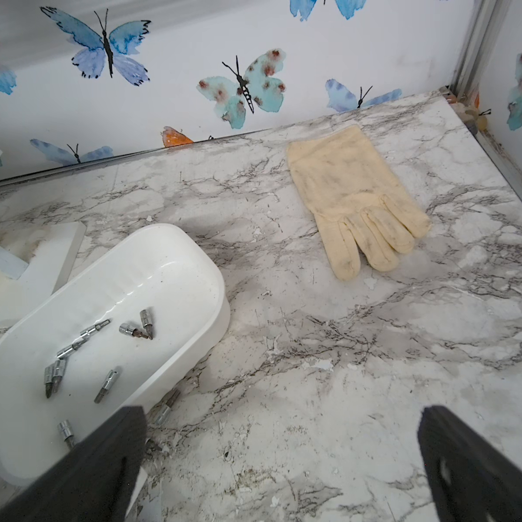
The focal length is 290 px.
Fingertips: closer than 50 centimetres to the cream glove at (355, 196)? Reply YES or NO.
YES
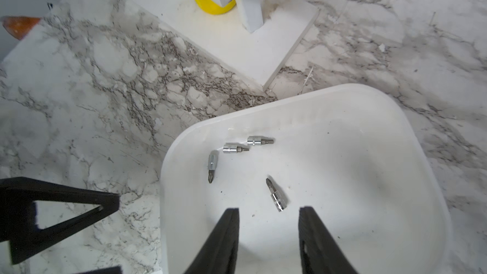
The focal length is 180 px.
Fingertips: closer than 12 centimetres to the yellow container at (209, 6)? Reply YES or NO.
NO
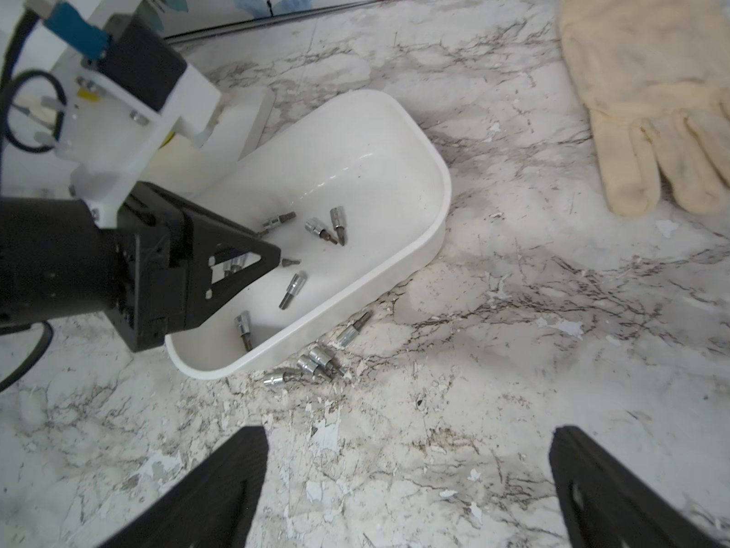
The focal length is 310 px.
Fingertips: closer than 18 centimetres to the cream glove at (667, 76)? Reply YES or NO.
NO
